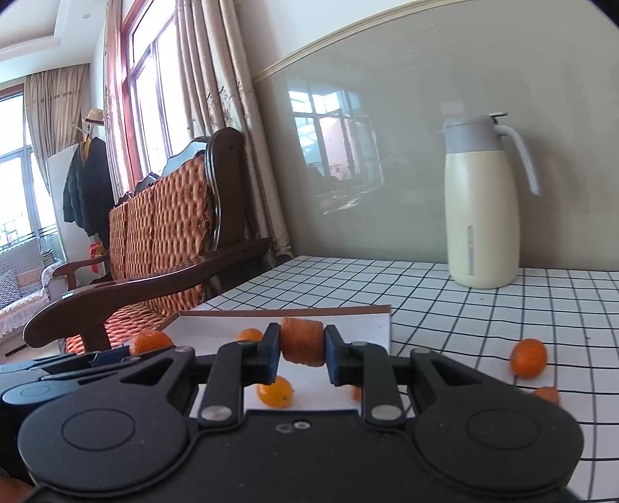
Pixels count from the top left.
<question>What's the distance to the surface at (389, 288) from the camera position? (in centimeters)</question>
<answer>49.0 cm</answer>
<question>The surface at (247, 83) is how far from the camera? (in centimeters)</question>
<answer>70.9 cm</answer>
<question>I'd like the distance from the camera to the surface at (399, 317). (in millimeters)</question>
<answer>393 mm</answer>
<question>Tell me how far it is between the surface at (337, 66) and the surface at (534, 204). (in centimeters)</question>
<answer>53.0 cm</answer>
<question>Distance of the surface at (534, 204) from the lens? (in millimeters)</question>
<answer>398 mm</answer>
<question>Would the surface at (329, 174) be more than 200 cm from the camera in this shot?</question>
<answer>no</answer>
